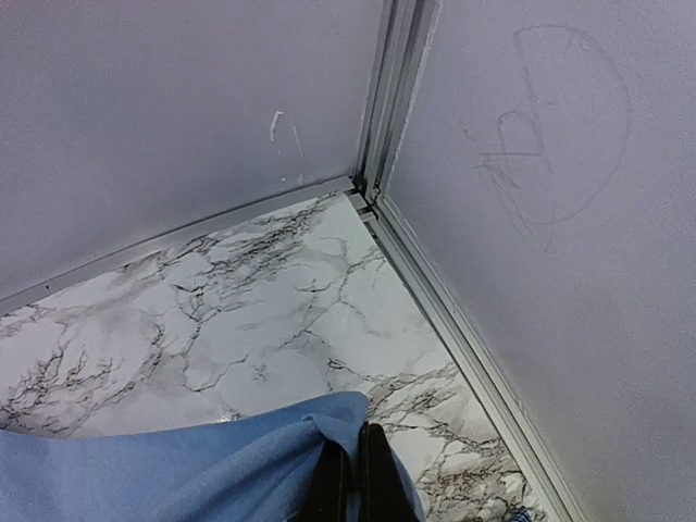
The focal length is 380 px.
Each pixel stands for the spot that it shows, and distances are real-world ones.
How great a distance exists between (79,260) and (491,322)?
1.349ft

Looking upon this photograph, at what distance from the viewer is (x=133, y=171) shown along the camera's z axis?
0.28m

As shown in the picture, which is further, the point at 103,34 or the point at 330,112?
the point at 330,112

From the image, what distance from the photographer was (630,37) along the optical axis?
0.13 metres

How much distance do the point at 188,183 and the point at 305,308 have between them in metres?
0.16

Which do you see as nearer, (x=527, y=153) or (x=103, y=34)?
(x=103, y=34)

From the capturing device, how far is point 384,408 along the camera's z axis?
0.28 m

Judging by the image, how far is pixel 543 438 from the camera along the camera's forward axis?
11.48 inches

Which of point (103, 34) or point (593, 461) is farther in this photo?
point (593, 461)

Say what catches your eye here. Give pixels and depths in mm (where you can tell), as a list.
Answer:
- table (272, 315): 312 mm
- cuff (196, 473)
- corner post (392, 98): 337 mm

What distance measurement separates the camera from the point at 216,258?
338 millimetres

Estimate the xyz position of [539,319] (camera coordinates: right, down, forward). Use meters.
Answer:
(0.166, 0.050, 0.277)

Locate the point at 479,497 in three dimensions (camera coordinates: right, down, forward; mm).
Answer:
(110, 188, 239)

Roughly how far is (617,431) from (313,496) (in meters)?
0.28

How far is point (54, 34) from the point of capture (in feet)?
0.53

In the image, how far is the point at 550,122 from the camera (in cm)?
21.0

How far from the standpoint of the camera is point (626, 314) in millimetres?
196

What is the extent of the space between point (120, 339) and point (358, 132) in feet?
1.01
